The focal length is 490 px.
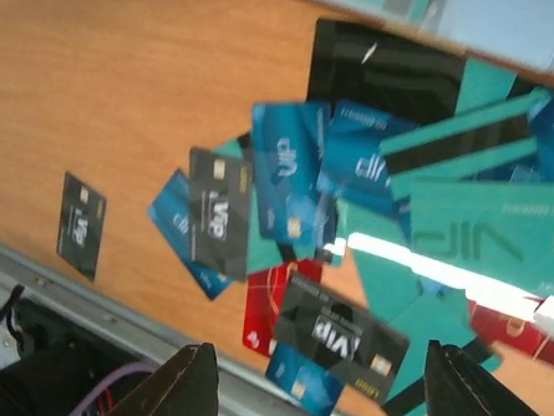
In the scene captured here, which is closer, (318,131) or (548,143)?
(548,143)

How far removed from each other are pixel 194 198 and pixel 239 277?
0.204ft

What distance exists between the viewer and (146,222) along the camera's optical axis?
14.97 inches

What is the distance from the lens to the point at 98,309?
444 mm

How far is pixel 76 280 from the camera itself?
45.3cm

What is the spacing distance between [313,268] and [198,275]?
0.326 ft

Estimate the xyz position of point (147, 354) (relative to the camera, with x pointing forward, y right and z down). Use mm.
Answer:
(411, -105, 119)

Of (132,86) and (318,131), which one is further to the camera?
(132,86)

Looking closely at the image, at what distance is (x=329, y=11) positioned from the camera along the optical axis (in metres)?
0.26

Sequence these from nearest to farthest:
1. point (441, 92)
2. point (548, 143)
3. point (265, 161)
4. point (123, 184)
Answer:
point (548, 143) < point (441, 92) < point (265, 161) < point (123, 184)

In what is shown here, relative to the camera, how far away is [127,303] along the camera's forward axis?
1.367ft

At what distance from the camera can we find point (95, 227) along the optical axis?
0.42m

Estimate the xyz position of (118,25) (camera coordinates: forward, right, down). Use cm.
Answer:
(34.9, -11.0, -12.8)

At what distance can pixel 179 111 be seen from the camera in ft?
1.10

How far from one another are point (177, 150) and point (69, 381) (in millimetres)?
225

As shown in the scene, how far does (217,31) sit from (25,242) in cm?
30.8

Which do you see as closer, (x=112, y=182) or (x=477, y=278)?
(x=477, y=278)

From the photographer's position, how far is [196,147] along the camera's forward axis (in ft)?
1.09

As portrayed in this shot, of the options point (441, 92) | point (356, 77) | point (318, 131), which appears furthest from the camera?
point (318, 131)

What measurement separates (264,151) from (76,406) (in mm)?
287

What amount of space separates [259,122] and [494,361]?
188 millimetres

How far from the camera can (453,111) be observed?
0.23 m

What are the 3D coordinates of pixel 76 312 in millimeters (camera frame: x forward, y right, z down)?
(451, -177, 92)
